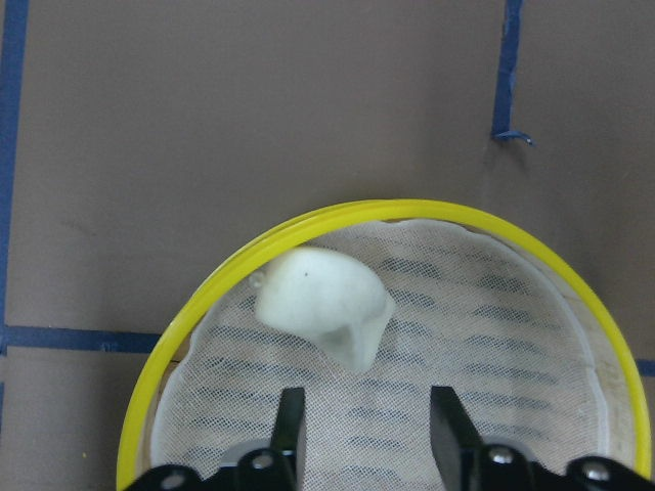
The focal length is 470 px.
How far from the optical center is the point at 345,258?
0.692 ft

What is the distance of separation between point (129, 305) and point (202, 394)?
0.196 ft

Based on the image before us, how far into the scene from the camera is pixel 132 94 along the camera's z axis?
0.232 m

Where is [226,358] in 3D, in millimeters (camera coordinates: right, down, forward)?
(-48, 52, 217)

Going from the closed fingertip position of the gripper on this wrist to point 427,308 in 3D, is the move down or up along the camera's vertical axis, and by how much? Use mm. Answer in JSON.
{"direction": "up", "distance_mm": 28}

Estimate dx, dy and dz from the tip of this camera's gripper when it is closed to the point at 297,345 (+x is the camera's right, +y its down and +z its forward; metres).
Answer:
(-0.028, -0.011, 0.062)

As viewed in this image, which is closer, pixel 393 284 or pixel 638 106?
pixel 393 284

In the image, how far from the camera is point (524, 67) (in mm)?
259

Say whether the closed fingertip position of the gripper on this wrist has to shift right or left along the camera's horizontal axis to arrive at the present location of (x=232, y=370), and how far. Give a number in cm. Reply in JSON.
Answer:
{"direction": "left", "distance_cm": 5.8}

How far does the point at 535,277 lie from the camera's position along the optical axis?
231 millimetres

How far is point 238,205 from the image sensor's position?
0.790 feet

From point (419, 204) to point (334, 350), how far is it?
0.076m

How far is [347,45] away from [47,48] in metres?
0.146

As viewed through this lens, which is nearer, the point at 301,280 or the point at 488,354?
the point at 301,280

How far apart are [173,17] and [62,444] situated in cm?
21.8

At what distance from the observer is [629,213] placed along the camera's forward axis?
27.1 cm

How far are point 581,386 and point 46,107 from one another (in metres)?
0.295

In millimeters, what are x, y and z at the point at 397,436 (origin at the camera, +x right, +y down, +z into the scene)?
(32, 93, 229)

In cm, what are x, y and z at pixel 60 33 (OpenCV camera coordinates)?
(-13.0, -10.2, 22.6)

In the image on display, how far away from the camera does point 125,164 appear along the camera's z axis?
233mm

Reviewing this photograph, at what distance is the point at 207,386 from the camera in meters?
0.216

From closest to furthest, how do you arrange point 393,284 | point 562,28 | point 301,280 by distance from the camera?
point 301,280 < point 393,284 < point 562,28

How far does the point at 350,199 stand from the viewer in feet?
0.814

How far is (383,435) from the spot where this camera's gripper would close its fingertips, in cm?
7.7

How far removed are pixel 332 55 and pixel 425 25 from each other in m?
0.053

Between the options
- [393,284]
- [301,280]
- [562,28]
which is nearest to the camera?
[301,280]
